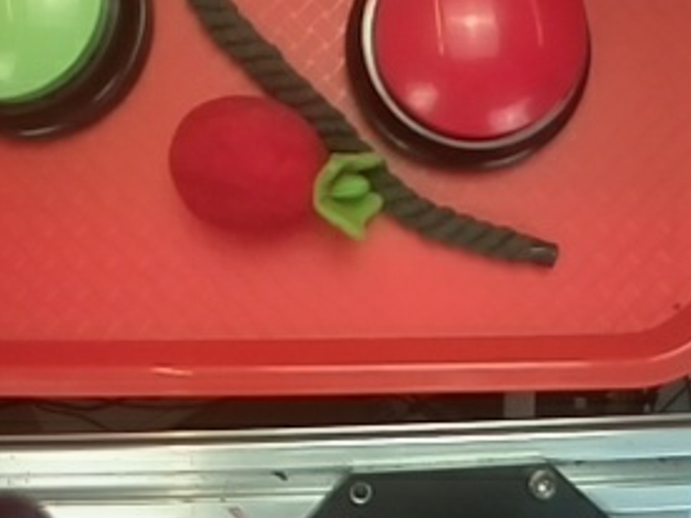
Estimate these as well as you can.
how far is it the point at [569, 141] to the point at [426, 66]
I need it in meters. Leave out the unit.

0.064

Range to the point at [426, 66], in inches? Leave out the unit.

10.8

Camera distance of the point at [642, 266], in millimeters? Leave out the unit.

298

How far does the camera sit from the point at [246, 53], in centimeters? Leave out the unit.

29.4

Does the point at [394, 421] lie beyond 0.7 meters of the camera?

no

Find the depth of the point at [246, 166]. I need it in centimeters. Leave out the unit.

26.0

